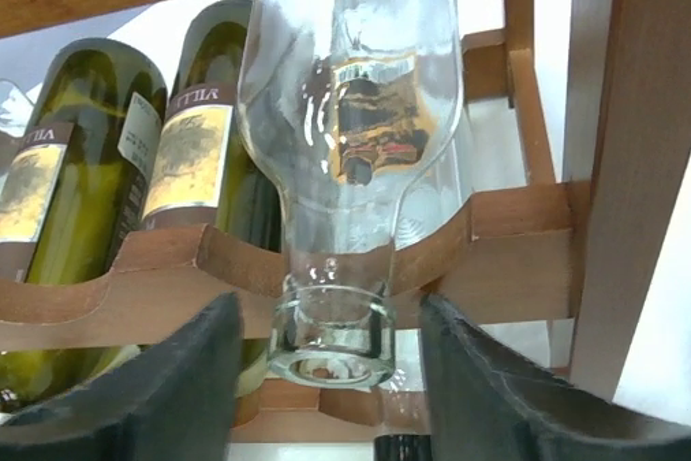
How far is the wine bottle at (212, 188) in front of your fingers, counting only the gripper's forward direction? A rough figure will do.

about 4 in

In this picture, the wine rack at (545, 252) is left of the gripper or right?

right

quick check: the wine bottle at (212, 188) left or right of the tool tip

left

